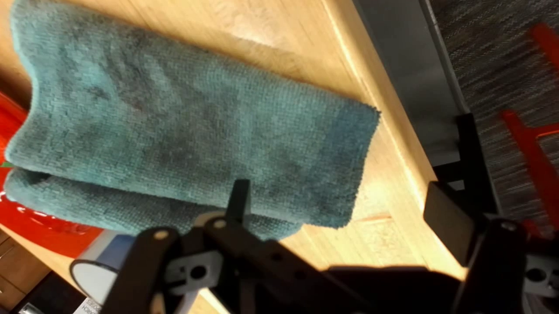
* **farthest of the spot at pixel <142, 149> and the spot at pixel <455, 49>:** The spot at pixel <455, 49>.
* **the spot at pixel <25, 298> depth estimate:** 216.6 cm.
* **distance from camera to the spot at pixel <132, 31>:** 17.4 cm.
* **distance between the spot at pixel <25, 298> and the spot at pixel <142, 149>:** 274.5 cm.
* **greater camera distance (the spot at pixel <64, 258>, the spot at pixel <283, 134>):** The spot at pixel <64, 258>.
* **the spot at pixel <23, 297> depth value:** 217.7 cm.
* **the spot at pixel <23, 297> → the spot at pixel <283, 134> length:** 283.3 cm.
